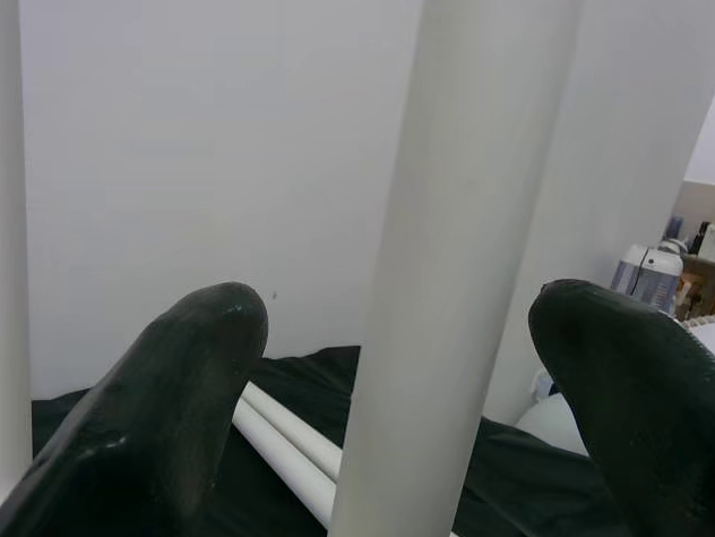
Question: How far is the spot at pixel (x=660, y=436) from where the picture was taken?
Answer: Maybe 6.2 cm.

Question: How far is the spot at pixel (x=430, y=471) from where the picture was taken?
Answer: Maybe 10.0 cm.

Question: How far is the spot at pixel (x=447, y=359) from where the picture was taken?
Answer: Maybe 9.7 cm.

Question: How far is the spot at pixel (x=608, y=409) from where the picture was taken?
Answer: Maybe 7.2 cm.

